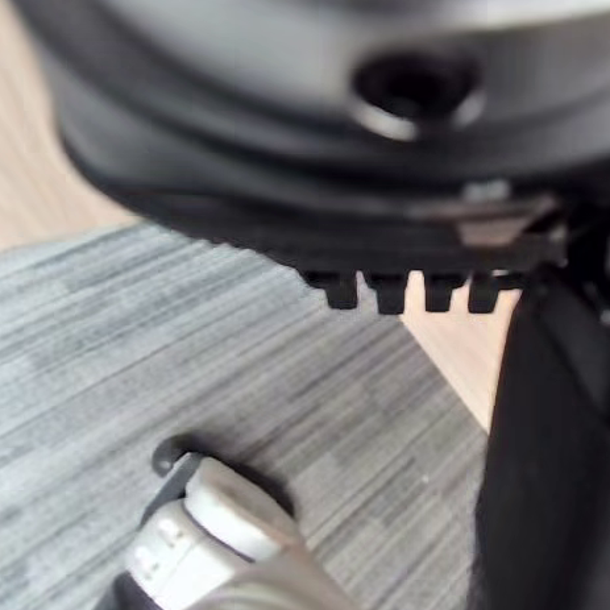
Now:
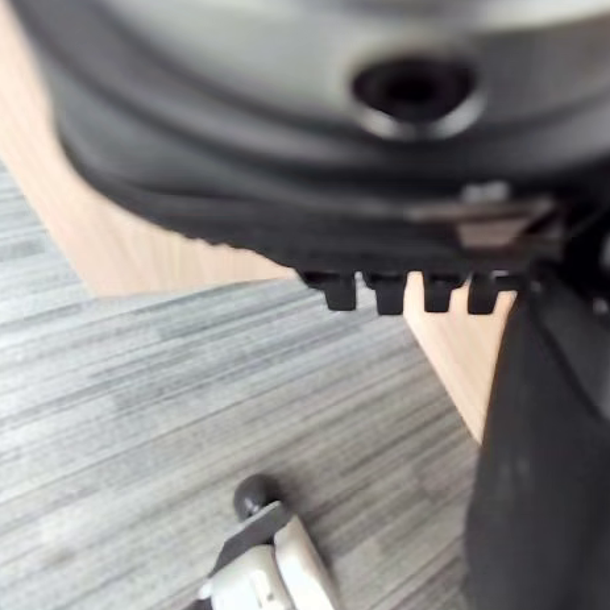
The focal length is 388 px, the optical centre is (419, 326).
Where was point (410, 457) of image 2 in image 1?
[358, 376]
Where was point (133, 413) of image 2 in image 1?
[54, 369]
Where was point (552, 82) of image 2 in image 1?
moved
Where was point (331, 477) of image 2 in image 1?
[279, 405]
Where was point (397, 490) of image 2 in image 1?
[348, 408]
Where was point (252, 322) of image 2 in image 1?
[167, 261]
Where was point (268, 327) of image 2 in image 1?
[186, 265]
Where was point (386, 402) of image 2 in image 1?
[327, 326]
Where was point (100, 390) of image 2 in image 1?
[13, 352]
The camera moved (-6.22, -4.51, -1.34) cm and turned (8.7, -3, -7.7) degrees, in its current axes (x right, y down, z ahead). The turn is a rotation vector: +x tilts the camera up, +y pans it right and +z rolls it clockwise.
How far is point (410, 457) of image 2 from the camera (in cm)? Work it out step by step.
Match in image 1: (358, 376)
Lens distortion: small
With the camera's turn undone = (358, 376) rotated by (-8.7, 3, 7.7) degrees = (367, 429)
Shift in x = 367 - 410 = -43 px
Pixels from centre = 367 - 419 = -52 px
Depth = (focal length × move right - pixels from centre × move ahead) / shift = (388 × (-6.22) - (-52) × (-1.34)) / (-43) = (-2413.36 - 69.68) / (-43) = -2483.04 / (-43) = 57.7 cm
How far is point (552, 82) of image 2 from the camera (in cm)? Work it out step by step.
Match in image 1: it moved, so can't triangulate
Estimated depth ≈ 4.4 cm
